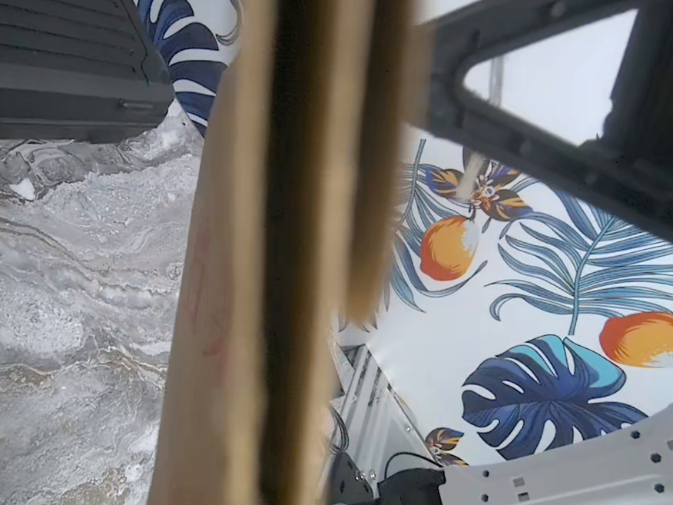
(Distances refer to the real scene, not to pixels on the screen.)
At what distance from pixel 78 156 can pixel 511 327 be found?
1.894 ft

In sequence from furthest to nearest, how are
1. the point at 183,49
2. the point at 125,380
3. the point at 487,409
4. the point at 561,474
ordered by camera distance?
the point at 487,409
the point at 183,49
the point at 561,474
the point at 125,380

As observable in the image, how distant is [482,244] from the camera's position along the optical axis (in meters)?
0.712

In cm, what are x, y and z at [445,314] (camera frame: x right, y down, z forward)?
(14.7, 8.5, 76.1)

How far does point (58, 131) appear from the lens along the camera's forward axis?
1.400ft

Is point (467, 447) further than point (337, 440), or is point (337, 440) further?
point (467, 447)

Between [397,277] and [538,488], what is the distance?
370 mm

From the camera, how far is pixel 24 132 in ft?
1.297

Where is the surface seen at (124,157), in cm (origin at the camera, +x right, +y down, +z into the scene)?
(-22.4, -9.4, 52.4)

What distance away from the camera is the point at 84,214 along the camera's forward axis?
441 mm

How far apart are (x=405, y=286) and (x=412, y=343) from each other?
0.088m

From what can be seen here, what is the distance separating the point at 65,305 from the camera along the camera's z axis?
1.252 ft

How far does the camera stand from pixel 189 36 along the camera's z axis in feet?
2.361

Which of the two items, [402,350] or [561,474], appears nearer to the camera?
[561,474]

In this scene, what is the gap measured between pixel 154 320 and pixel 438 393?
49.7 centimetres

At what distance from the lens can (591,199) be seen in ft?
0.480

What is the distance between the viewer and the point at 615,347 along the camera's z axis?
0.713 metres

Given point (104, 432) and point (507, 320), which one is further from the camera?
point (507, 320)

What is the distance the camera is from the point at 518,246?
701 mm

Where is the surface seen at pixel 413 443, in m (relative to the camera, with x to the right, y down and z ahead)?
(0.115, 0.279, 0.811)

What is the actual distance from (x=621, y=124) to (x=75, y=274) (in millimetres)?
389

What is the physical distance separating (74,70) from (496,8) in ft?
1.238

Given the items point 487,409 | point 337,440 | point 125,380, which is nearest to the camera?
point 125,380
